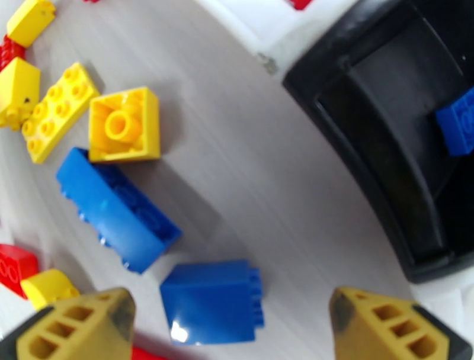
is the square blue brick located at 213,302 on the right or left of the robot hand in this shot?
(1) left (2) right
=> (1)
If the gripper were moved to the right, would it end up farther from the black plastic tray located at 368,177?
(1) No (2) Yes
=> (1)
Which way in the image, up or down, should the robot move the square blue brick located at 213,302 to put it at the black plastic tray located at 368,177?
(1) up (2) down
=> (1)
